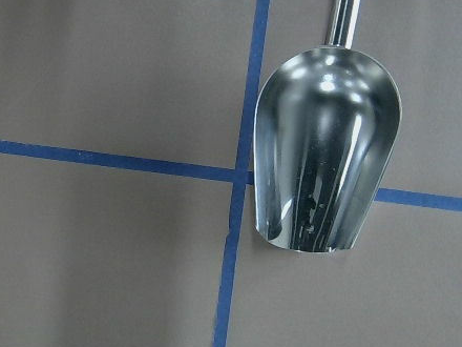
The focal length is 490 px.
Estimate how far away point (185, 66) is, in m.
0.378
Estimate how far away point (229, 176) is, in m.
0.371
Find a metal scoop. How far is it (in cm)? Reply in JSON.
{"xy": [327, 120], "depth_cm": 33.4}
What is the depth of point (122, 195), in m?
0.375
